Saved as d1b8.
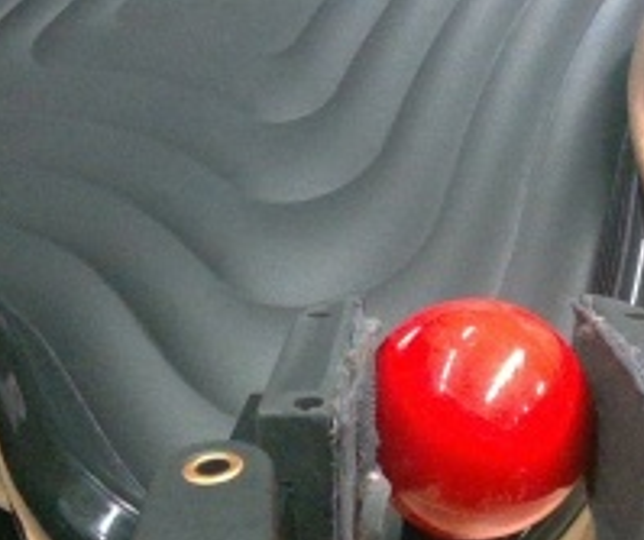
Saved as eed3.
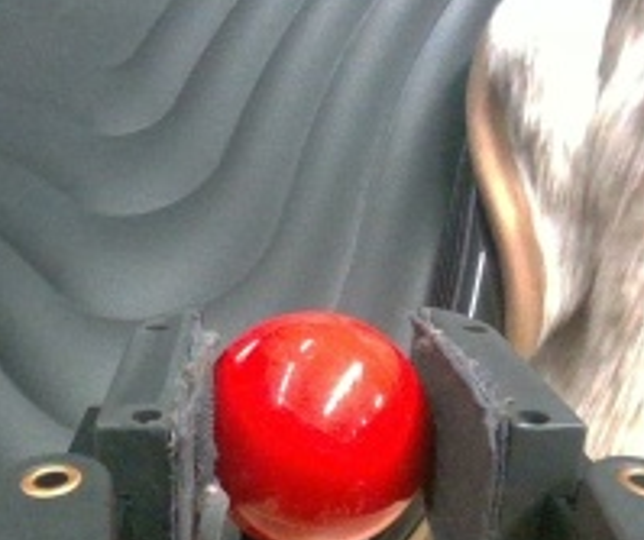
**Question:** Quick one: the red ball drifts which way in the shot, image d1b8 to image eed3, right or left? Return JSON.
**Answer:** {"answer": "left"}

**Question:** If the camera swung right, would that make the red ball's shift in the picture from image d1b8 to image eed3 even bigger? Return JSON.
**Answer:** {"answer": "yes"}

